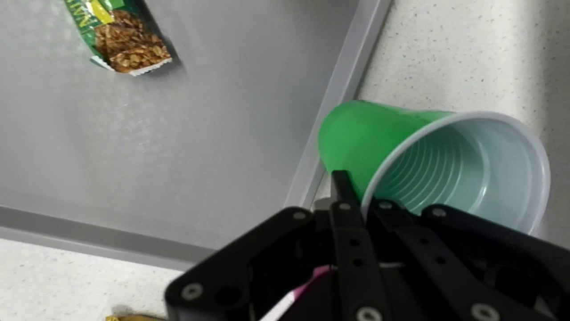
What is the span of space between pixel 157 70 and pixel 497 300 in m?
0.261

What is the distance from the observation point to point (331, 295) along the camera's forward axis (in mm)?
83

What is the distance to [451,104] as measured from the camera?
32.2 cm

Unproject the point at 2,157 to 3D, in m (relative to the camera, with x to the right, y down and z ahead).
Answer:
(-0.226, 0.000, 0.258)

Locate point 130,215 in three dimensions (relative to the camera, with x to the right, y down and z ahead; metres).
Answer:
(-0.141, 0.052, 0.291)

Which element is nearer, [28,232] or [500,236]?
[500,236]

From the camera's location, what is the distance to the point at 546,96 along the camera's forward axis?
338mm

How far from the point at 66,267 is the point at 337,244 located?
0.999 feet

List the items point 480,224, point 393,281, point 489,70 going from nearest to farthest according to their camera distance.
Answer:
point 393,281, point 480,224, point 489,70

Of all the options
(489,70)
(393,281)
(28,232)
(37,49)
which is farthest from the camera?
(489,70)

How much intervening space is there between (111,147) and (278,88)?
0.149 meters

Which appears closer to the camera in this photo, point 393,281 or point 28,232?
point 393,281

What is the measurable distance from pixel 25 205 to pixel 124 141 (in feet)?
0.323

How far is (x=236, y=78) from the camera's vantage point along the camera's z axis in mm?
274

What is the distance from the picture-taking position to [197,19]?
0.255 metres

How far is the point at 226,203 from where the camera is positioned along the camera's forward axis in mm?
305

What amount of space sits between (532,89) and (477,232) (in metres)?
0.307

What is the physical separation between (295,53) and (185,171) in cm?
14.0

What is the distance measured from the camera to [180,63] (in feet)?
0.861

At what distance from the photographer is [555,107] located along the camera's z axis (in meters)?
0.344

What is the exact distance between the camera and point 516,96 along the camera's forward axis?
33.2cm

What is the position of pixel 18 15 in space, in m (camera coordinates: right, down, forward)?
(-0.194, -0.101, 0.233)
